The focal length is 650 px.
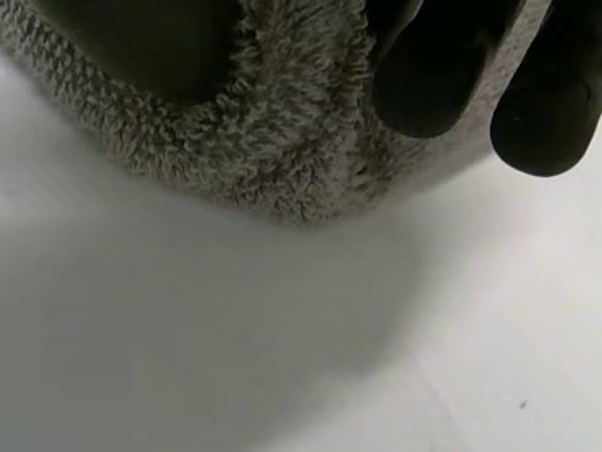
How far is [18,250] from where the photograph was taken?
0.108m

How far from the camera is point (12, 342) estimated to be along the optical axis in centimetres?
10.0

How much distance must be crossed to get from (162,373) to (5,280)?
2.9cm

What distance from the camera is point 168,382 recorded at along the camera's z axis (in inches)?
4.25

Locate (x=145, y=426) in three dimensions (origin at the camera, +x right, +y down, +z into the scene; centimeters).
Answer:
(-2.3, 3.0, 10.2)

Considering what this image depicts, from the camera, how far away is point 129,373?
0.105 meters

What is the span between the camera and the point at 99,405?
0.331ft

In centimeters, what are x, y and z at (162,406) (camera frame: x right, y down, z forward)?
(-2.2, 2.8, 10.5)

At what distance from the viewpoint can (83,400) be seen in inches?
3.94

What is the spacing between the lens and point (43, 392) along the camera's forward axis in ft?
0.322

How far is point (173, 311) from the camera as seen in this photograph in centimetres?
11.5

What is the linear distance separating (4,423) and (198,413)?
0.093ft

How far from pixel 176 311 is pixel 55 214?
2.7 centimetres

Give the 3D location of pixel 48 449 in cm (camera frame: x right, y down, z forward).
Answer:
(-3.5, 3.1, 9.4)

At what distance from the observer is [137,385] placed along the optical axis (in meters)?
0.105
